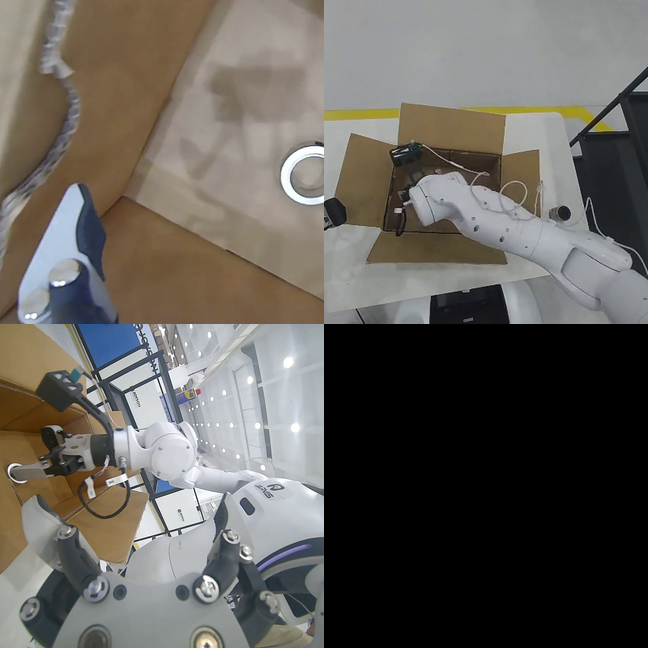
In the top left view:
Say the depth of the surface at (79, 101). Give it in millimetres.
125 millimetres
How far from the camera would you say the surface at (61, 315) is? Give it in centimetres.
7.7 centimetres
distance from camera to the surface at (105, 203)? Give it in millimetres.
246 millimetres
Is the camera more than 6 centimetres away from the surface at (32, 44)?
yes
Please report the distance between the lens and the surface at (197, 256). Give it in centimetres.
25.5 centimetres
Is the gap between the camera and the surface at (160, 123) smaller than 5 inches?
no
